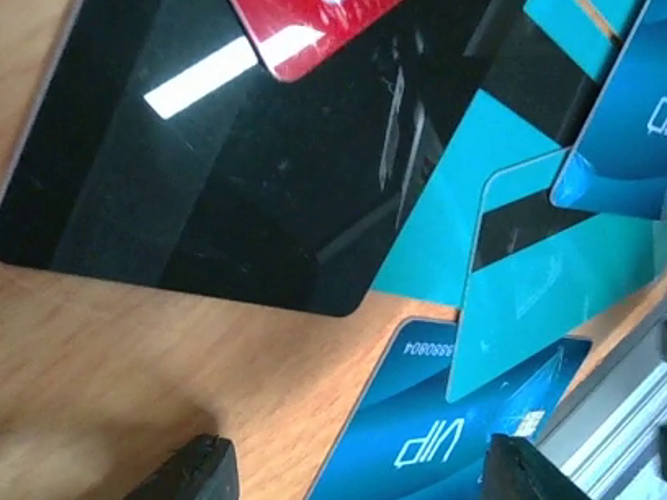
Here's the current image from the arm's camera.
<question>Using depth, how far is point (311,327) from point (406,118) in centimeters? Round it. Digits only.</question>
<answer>3</answer>
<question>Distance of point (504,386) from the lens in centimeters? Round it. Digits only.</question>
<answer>15</answer>
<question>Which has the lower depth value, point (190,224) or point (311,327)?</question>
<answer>point (190,224)</answer>
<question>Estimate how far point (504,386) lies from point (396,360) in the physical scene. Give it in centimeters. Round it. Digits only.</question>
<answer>5</answer>
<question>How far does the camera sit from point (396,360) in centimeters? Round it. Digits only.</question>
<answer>11</answer>
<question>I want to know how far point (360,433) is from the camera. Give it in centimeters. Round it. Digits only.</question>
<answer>12</answer>
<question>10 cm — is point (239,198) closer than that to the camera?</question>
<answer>Yep</answer>
